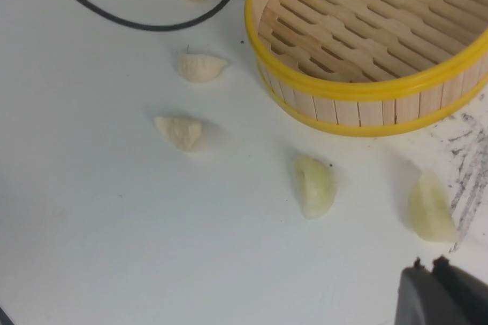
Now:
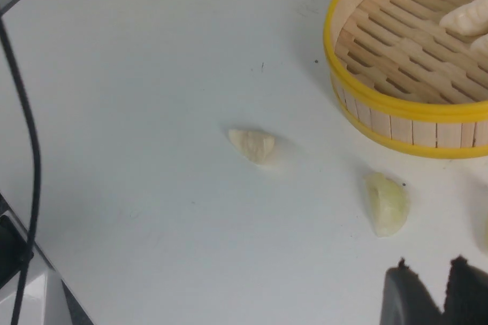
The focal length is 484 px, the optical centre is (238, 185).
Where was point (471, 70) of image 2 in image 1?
[392, 45]
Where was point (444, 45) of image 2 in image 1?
[365, 21]
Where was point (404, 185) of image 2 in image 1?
[331, 165]
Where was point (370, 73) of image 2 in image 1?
[294, 53]
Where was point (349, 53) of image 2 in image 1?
[273, 33]
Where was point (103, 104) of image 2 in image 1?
[21, 95]
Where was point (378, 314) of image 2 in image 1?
[309, 298]
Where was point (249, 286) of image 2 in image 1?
[180, 279]
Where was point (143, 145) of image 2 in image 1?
[66, 137]
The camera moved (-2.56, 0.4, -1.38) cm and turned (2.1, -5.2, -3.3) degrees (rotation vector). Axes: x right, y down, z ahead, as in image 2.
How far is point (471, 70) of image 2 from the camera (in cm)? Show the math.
Same point in image 1: (392, 45)
Lens distortion: small
Corrected for the turn = (392, 45) rotated by (-2.1, 5.2, 3.3) degrees = (448, 70)
Shift in x = 448 − 471 = -23 px
Pixels from centre = 448 − 238 = 210 px
Depth = (focal length × move right − pixels from centre × move ahead) / shift = (484 × (-2.56) − 210 × (-1.38)) / (-23) = (-1239.04 − (-289.8)) / (-23) = -949.24 / (-23) = 41.3 cm
